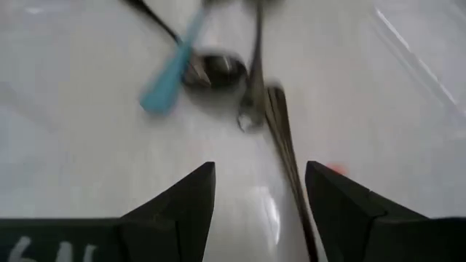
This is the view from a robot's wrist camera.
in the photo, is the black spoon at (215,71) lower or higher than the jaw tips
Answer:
higher
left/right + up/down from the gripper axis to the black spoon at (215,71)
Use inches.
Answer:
left 0.9 in, up 1.5 in
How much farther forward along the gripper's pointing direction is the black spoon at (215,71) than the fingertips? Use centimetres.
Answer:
6.4 cm
